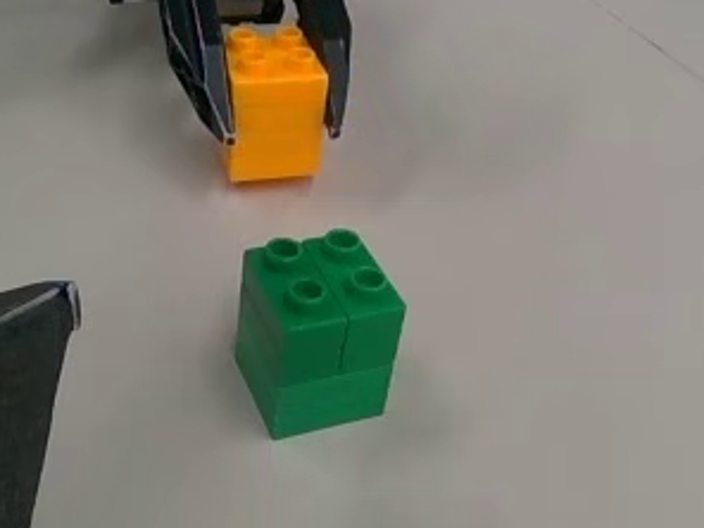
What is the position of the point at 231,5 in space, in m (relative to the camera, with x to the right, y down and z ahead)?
(-0.042, -0.090, 0.328)

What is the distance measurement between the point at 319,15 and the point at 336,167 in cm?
5.3

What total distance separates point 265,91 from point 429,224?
0.229ft

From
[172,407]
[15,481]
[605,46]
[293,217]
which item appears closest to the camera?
[15,481]

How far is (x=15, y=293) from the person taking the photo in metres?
0.09

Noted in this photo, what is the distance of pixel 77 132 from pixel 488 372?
167mm

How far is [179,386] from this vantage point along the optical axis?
24.1 cm

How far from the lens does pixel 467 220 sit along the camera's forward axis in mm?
319

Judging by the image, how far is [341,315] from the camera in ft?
0.70

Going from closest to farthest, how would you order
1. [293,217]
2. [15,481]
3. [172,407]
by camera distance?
1. [15,481]
2. [172,407]
3. [293,217]

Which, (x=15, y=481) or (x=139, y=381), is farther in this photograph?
(x=139, y=381)

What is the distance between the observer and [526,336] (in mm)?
273

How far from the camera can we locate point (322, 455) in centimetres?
23.0

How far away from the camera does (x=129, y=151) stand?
0.32 meters

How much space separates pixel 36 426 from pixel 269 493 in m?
0.14

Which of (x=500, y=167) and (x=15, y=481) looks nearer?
(x=15, y=481)

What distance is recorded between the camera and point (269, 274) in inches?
8.69

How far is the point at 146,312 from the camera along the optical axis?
26.1 cm

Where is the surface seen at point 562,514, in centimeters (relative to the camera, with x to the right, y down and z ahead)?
(5.0, 5.9, 22.5)

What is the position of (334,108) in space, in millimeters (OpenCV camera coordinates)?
(-5, -51, 304)

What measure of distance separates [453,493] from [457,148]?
163 mm

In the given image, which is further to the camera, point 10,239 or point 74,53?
point 74,53
